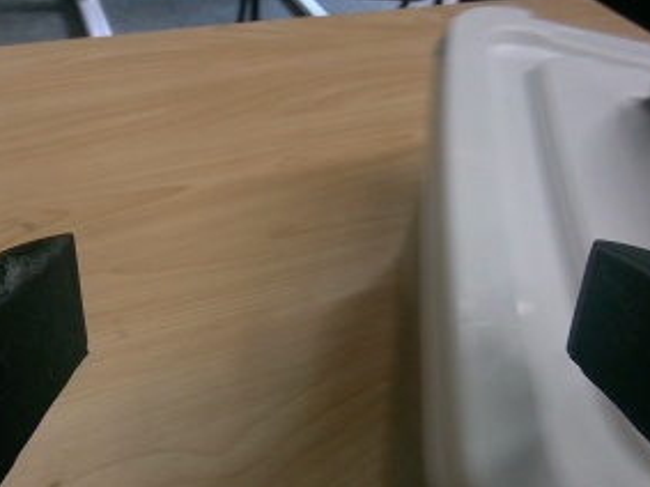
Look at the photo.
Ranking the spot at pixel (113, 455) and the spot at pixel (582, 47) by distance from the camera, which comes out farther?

spot at pixel (582, 47)

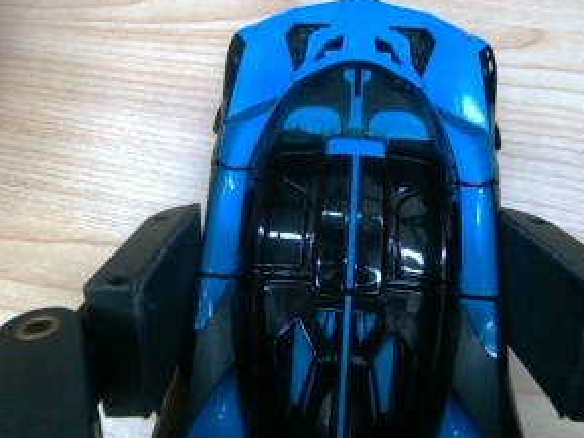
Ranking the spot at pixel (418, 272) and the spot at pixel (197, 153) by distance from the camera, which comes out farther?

spot at pixel (197, 153)

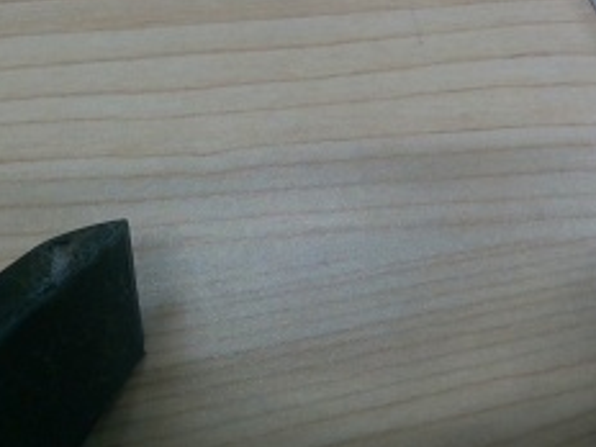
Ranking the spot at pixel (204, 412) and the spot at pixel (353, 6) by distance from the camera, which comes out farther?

spot at pixel (353, 6)

